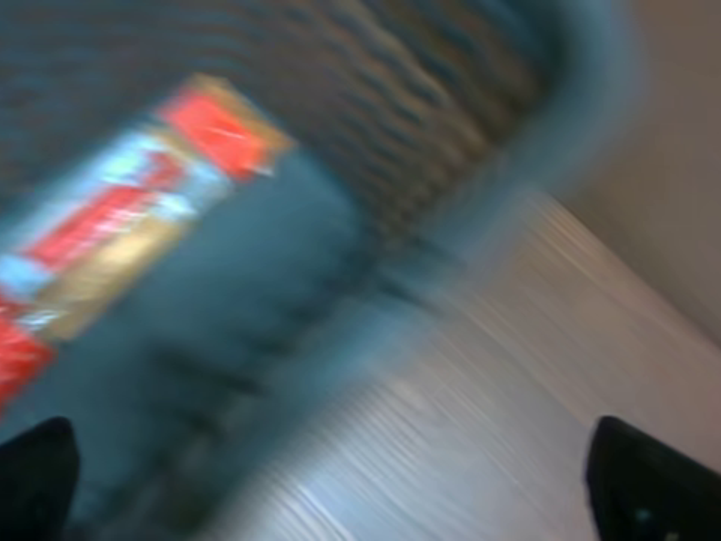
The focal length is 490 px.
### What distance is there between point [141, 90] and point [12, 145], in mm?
105 mm

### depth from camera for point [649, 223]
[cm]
48.2 cm

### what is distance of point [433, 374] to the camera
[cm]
44.3 cm

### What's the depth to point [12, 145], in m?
0.321 m

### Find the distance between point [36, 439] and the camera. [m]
0.079 m

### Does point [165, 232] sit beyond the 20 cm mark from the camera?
yes

